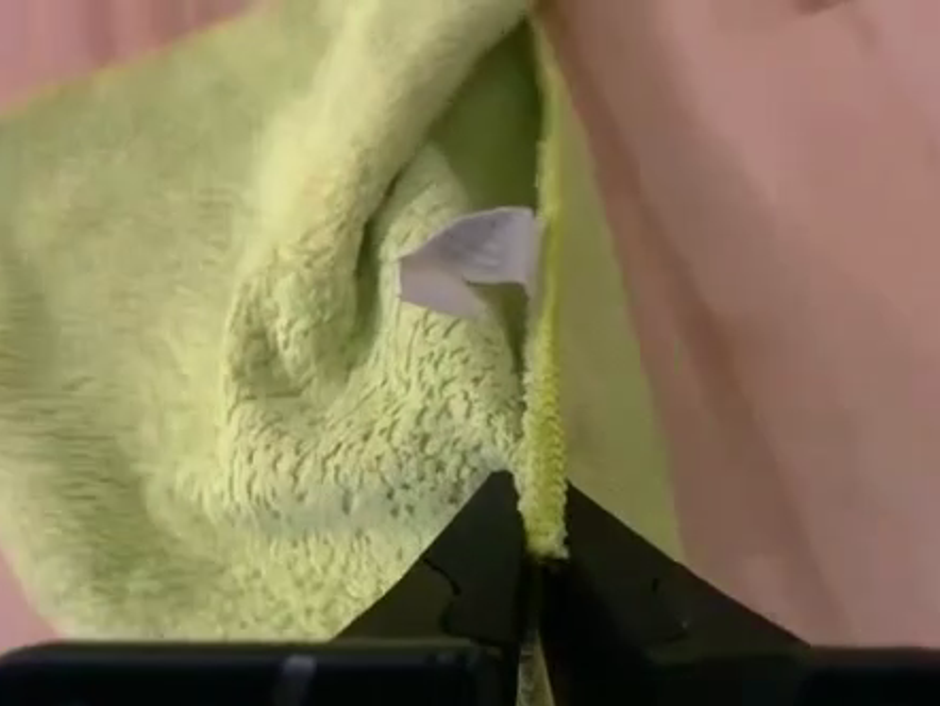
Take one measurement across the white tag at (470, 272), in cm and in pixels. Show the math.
Physical span ≈ 2.4 cm
Edges: (470, 213), (470, 317)
Span in the image = 317 - 213 = 104 px
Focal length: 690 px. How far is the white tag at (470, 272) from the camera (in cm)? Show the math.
Depth = focal length * physical span / span in the image = 690 * 2.4 / 104 = 15.9 cm
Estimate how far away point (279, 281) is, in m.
0.175
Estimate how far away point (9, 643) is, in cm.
17.2
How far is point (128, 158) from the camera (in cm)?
20.3
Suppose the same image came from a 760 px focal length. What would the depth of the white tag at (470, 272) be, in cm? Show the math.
Depth = focal length * physical span / span in the image = 760 * 2.4 / 104 = 17.5 cm
